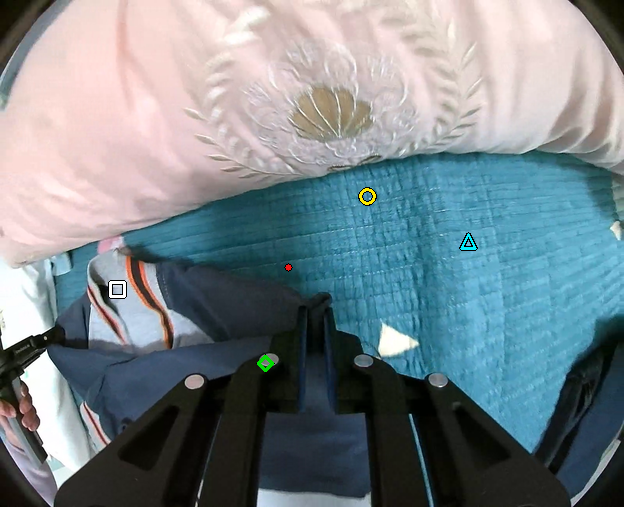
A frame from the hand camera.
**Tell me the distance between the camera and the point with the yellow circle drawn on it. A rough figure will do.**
About 18 cm.

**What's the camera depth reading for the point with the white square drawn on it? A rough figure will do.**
About 18 cm.

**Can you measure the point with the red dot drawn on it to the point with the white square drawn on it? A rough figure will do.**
About 18 cm.

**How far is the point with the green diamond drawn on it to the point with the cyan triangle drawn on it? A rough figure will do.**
About 17 cm.

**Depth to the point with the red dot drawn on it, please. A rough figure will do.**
About 18 cm.

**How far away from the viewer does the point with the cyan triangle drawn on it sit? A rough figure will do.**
About 16 cm.

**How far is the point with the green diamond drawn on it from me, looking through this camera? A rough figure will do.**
About 7 cm.

